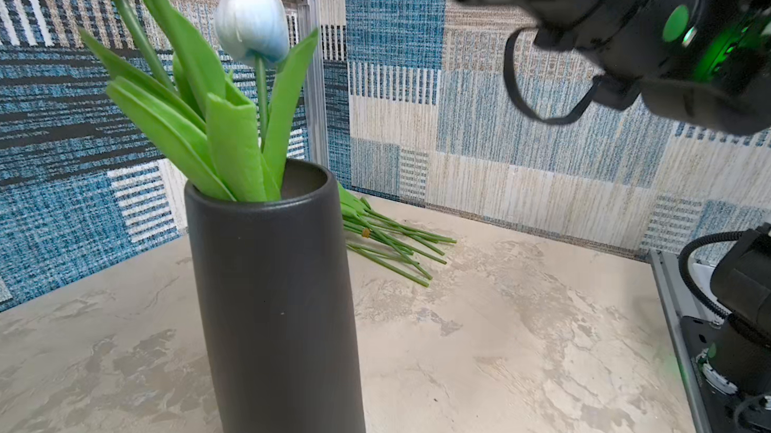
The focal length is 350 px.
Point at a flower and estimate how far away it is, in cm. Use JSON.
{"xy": [251, 24], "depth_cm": 17.0}
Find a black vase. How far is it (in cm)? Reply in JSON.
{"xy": [272, 275], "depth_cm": 16.1}
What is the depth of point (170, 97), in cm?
14.5
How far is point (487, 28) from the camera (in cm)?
60.8
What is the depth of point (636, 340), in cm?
42.9
